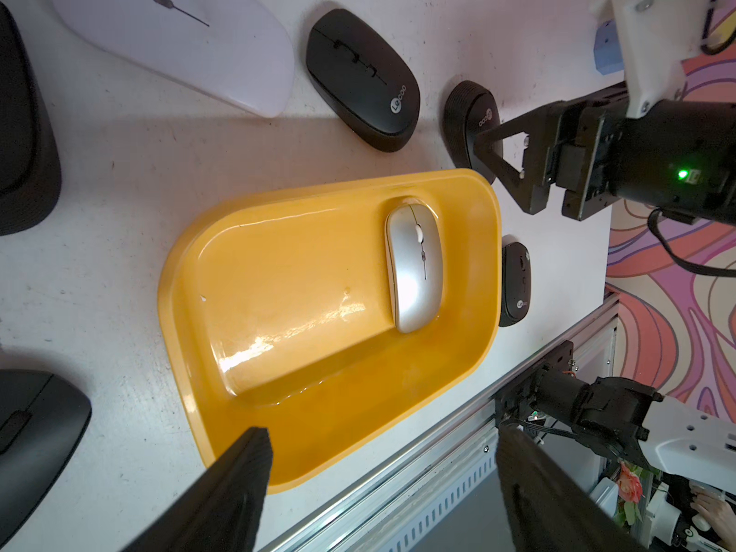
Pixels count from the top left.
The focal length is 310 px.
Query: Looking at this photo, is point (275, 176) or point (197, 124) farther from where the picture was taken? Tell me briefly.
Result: Between point (275, 176) and point (197, 124), the greater distance from the camera belongs to point (275, 176).
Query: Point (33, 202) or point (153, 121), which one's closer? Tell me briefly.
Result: Between point (33, 202) and point (153, 121), the nearer to the camera turns out to be point (33, 202).
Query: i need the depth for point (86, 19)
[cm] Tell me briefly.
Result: The distance from the camera to point (86, 19) is 15.1 centimeters.
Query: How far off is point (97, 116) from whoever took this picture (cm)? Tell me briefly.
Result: From where the picture was taken, point (97, 116) is about 16.4 centimeters away.
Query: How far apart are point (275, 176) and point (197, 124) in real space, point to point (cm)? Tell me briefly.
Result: A straight line from point (275, 176) to point (197, 124) would be 5.2 centimeters long.
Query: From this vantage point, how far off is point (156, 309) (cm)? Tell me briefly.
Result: From where the picture was taken, point (156, 309) is about 19.2 centimeters away.
